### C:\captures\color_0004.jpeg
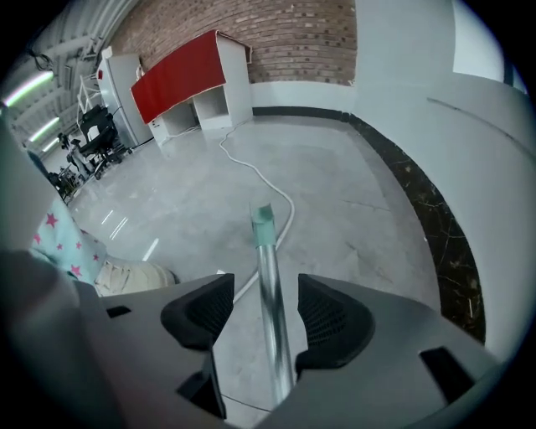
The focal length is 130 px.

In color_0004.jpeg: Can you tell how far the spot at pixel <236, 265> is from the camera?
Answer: 20.2 cm
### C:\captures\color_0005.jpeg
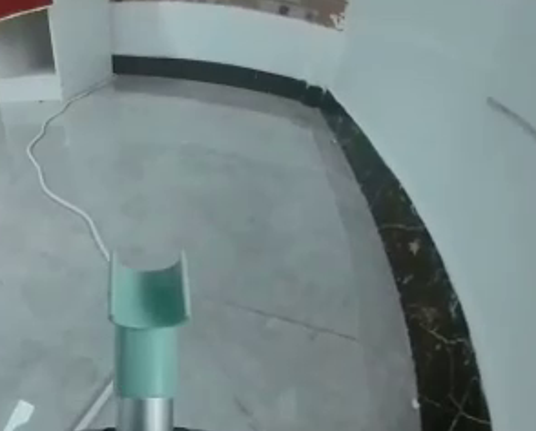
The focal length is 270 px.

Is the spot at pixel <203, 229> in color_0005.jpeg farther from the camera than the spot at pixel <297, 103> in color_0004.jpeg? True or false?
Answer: false
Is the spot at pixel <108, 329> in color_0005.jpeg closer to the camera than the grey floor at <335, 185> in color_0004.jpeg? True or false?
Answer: true
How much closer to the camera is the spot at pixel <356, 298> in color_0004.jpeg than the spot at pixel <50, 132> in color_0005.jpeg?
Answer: 54.8 cm
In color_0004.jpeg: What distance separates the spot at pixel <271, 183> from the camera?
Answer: 34.5 cm
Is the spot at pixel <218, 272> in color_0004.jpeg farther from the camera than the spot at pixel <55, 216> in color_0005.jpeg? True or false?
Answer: false
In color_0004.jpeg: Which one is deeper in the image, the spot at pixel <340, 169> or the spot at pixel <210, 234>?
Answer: the spot at pixel <340, 169>
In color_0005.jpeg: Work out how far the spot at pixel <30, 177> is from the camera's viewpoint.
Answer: 41.9 cm
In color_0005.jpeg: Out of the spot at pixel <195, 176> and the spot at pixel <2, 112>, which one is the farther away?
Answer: the spot at pixel <2, 112>
